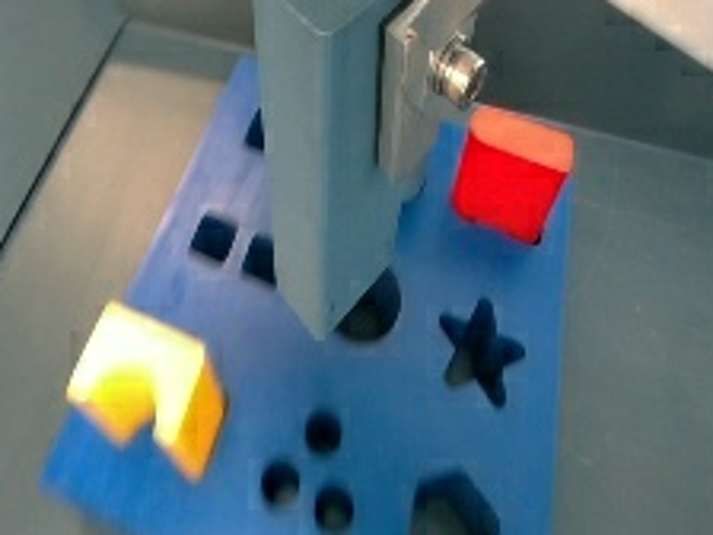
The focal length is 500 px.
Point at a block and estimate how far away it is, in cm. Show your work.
Position in the image: (514, 170)
Endpoints: (463, 155), (558, 193)
Size in pixels = sqrt((558 - 463)**2 + (193 - 155)**2) = 102 px
Physical size ~ 5.1 cm
Distance = focal length * physical size / size in pixels = 500 * 5.1 / 102 = 25.0 cm
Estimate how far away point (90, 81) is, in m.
0.40
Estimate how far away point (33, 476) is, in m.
0.28
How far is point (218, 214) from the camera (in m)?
0.29
